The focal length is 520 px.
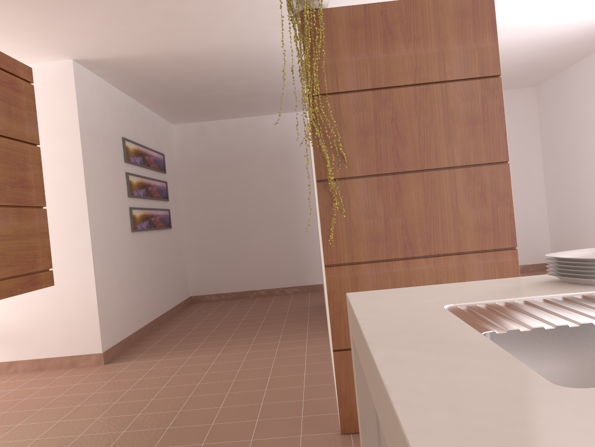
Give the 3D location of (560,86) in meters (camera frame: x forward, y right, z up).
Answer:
(6.35, 3.24, 1.69)

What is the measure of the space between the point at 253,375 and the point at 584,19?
4044 mm

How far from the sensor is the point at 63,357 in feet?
13.8

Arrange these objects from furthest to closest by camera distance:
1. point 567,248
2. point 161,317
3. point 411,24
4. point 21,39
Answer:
point 567,248, point 161,317, point 21,39, point 411,24

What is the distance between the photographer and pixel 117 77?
4786 millimetres

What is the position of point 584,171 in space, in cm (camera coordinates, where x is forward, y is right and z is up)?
(597, 333, 60)

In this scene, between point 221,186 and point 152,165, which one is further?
point 221,186

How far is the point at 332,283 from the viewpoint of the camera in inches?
95.4

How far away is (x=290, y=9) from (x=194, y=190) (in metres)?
4.95

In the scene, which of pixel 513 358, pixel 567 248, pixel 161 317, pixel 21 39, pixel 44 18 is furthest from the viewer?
pixel 567 248

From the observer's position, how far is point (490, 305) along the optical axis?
46.5 inches

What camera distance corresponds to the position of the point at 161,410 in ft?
9.86

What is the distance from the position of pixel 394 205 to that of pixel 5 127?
6.32 feet

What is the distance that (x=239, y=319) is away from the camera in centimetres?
561

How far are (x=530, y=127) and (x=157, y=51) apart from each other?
515 centimetres

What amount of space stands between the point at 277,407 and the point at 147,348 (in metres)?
2.19

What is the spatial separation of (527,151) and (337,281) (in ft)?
18.4

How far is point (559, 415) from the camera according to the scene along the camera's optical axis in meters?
0.56

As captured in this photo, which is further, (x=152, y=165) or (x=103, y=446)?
(x=152, y=165)

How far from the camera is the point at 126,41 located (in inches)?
154

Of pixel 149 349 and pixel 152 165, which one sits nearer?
pixel 149 349

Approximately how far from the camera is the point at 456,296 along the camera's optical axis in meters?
1.32

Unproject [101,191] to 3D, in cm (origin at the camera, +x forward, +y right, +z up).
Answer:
(452, -171, 28)
